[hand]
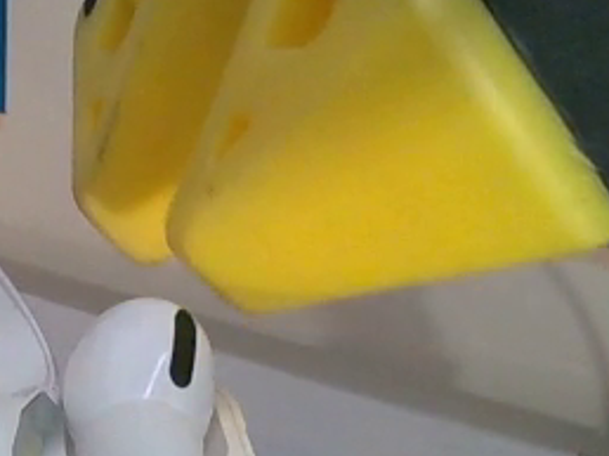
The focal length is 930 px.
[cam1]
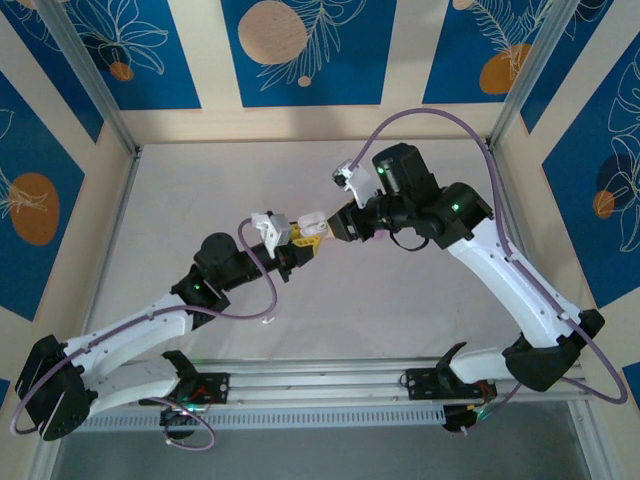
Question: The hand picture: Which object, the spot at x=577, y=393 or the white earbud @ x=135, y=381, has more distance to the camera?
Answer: spot at x=577, y=393

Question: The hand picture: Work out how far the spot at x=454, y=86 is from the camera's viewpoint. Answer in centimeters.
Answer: 7.7

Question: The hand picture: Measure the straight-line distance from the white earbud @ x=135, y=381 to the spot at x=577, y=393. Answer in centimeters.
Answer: 69.5

